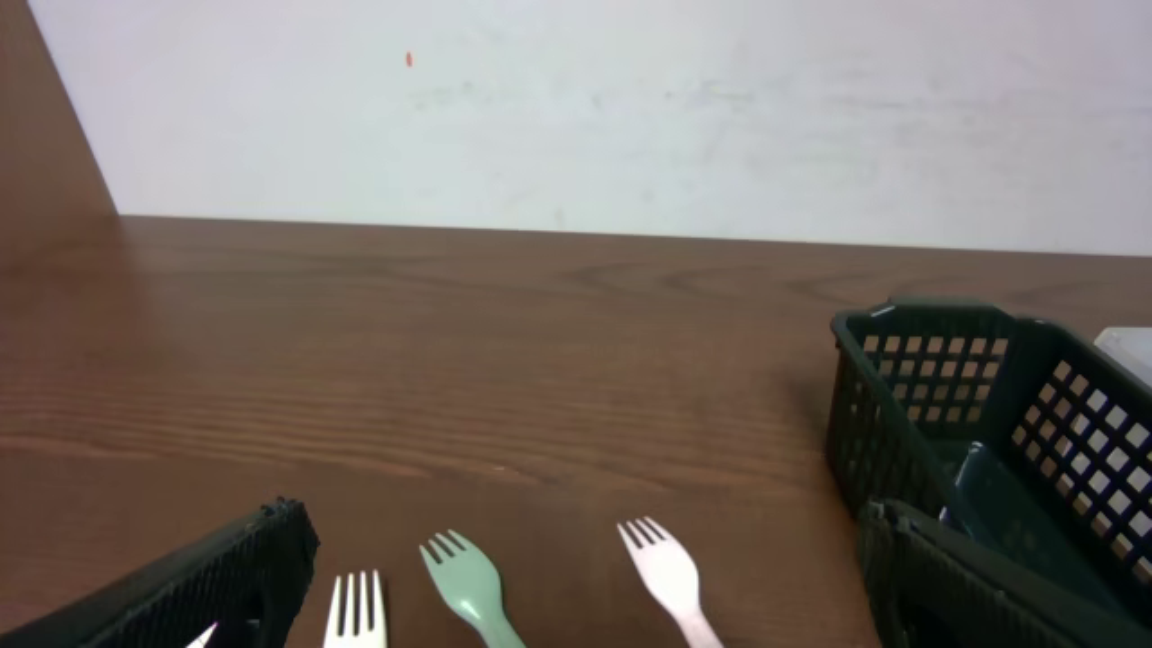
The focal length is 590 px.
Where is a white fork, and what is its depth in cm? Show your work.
Position in the image: (661, 558)
Opposite edges: (651, 595), (697, 572)
Apparent span = sqrt((697 - 651)**2 + (595 - 572)**2) = 51 px
Actual span ~ 2.4 cm
Depth = focal length * actual span / apparent span = 590 * 2.4 / 51 = 27.8 cm
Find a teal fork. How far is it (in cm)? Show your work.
Position in the image: (465, 576)
Opposite edges: (450, 607), (498, 580)
Apparent span = sqrt((498 - 450)**2 + (607 - 580)**2) = 55 px
Actual span ~ 2.3 cm
Depth = focal length * actual span / apparent span = 590 * 2.3 / 55 = 24.7 cm
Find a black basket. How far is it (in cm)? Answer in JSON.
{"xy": [990, 420], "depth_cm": 33.6}
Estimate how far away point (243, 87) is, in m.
0.564
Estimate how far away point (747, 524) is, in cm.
30.0
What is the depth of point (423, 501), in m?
0.309
